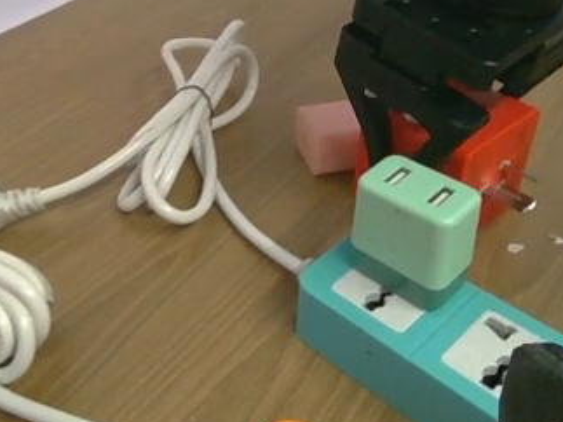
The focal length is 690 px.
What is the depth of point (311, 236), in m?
0.342
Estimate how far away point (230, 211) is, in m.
0.353
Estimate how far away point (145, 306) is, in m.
0.312
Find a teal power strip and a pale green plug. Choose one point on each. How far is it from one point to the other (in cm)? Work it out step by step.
Teal power strip: at (429, 365), depth: about 23.8 cm
Pale green plug: at (415, 227), depth: about 24.2 cm
Gap in the image plane: about 4.8 cm
Depth gap = 24.2 - 23.8 = 0.4 cm
Distance = sqrt(gap in the image plane^2 + depth gap^2) = sqrt(4.8^2 + 0.4^2) = 4.8 cm
